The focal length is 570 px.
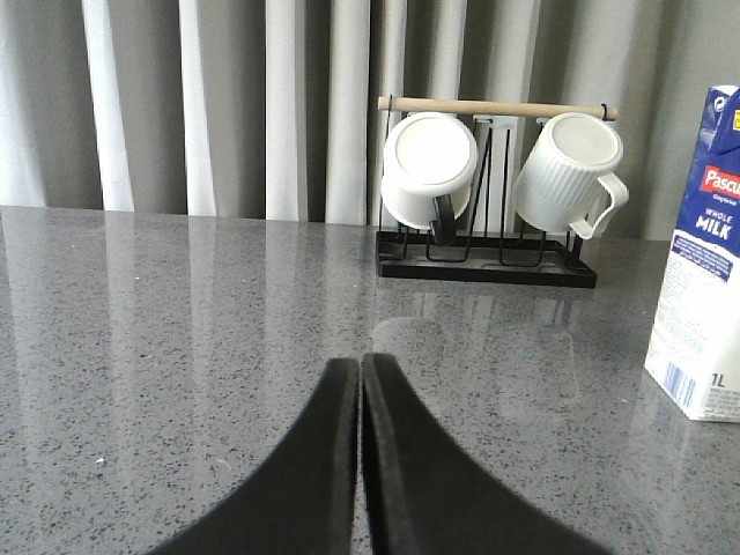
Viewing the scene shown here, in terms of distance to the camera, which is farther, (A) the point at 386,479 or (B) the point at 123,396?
(B) the point at 123,396

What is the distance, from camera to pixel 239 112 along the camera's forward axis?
749 millimetres

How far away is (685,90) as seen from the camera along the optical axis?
0.74 metres

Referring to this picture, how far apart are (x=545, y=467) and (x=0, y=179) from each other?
30.42 inches

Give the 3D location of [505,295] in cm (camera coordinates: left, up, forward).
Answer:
(-13.0, -4.2, 54.4)

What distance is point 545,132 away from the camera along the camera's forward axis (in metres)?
0.54

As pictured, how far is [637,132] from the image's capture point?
78.0 centimetres

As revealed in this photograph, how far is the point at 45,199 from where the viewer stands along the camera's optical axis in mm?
773

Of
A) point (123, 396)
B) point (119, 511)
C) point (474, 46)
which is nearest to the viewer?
point (119, 511)

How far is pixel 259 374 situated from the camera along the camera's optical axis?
0.38m

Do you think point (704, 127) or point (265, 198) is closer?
point (704, 127)

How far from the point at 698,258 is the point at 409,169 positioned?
0.791 feet

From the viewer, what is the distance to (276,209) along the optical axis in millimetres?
769

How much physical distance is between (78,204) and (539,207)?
2.046ft

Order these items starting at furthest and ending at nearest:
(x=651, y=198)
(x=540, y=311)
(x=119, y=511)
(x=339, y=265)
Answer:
(x=651, y=198), (x=339, y=265), (x=540, y=311), (x=119, y=511)

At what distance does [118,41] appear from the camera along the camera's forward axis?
27.67 inches

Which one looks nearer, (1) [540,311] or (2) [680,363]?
(2) [680,363]

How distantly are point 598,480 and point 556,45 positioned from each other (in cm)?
59.7

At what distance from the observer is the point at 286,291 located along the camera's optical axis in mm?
524

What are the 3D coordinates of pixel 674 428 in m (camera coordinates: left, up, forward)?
(-0.186, -0.108, 0.349)

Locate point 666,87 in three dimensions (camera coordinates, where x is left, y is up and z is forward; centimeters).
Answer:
(-38.8, 21.6, 74.9)

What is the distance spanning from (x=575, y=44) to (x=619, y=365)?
1.520 ft

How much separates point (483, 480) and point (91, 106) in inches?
32.93
